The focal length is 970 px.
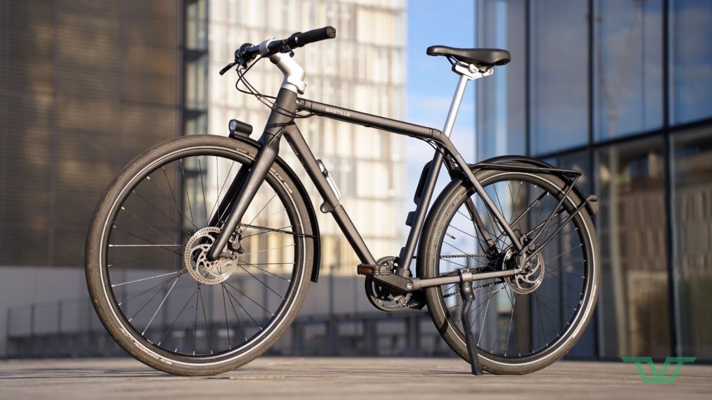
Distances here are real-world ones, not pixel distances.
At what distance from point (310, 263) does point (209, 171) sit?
30.1 metres

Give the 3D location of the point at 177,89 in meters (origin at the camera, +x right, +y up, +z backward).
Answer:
(-5.22, 3.22, -28.30)

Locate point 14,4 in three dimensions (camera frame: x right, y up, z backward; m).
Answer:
(-9.37, 5.37, -26.52)

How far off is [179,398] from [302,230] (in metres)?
1.04

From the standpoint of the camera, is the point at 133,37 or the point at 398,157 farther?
the point at 398,157

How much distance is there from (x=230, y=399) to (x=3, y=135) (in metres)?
25.5

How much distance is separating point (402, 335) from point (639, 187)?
335 inches

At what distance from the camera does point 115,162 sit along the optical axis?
89.7 feet

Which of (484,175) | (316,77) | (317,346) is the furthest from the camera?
(316,77)

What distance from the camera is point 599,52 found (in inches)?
447

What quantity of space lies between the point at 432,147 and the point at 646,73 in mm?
7640

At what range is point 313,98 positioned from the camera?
38.2 metres

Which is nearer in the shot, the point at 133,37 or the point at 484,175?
the point at 484,175

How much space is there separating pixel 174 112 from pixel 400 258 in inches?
1004

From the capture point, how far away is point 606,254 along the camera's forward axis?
11.2 m

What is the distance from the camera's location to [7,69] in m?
26.4

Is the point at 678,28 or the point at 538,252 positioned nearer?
the point at 538,252

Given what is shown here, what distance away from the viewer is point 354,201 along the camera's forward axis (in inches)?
1640

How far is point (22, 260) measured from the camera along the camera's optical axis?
26.2 metres

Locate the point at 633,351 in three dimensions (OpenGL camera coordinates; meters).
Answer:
(3.05, -1.67, -10.65)

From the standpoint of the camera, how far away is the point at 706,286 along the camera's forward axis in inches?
392

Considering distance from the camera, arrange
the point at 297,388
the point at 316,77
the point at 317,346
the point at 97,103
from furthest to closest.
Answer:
the point at 316,77 → the point at 97,103 → the point at 317,346 → the point at 297,388

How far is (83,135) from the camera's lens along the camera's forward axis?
27.1m
